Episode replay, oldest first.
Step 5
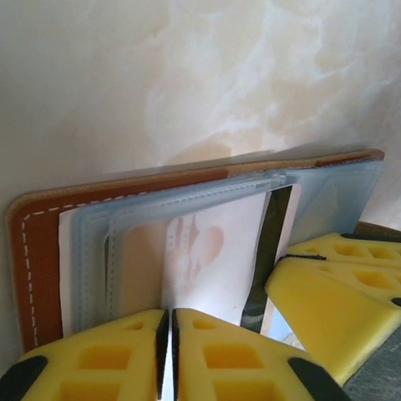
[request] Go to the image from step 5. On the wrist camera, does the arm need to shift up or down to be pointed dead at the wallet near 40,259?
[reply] up
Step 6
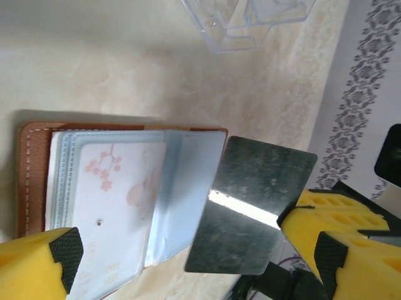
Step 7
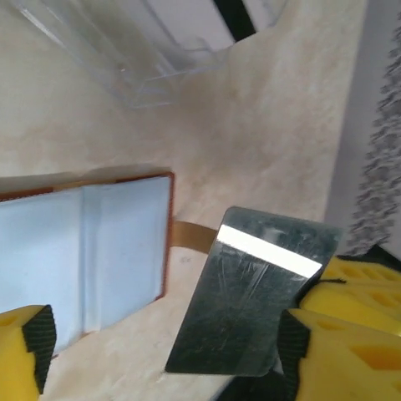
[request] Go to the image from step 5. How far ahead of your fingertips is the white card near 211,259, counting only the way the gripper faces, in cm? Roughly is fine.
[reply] 1 cm
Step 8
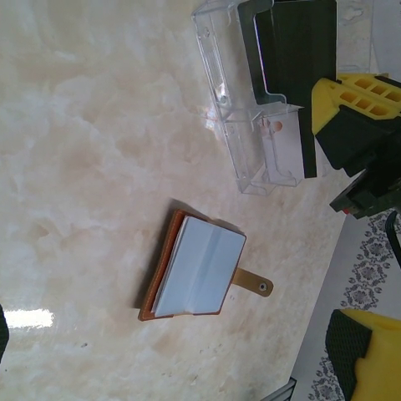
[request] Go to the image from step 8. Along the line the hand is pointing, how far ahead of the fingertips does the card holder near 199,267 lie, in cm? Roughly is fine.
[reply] 20 cm
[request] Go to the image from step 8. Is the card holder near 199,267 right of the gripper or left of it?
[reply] right
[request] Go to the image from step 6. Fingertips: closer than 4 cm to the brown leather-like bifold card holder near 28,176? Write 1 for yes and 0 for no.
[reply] 0
